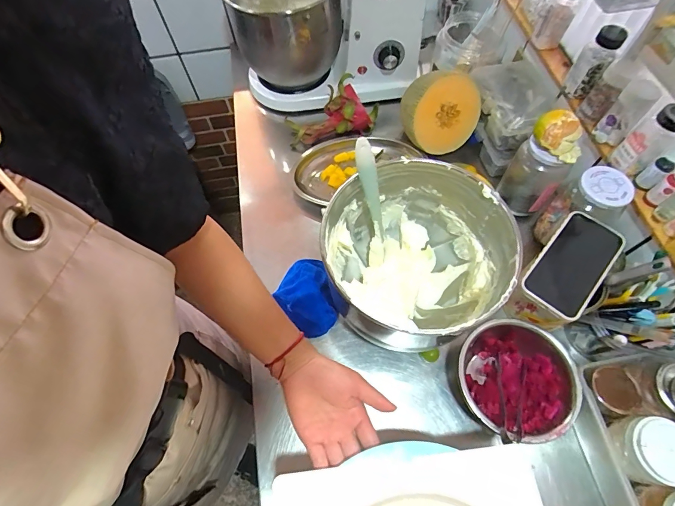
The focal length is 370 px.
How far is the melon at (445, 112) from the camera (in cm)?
71.9
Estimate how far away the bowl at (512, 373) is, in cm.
52.9
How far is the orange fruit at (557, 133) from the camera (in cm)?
55.9
